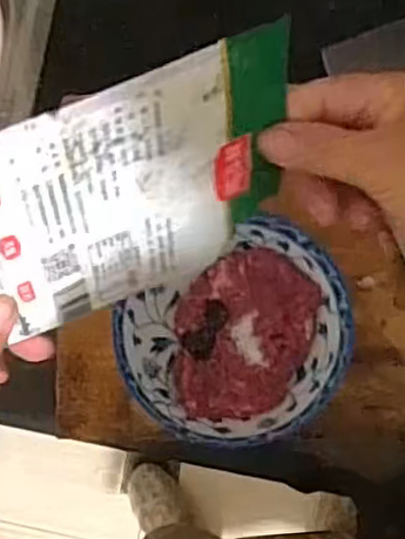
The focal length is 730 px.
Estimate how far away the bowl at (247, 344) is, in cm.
48.7
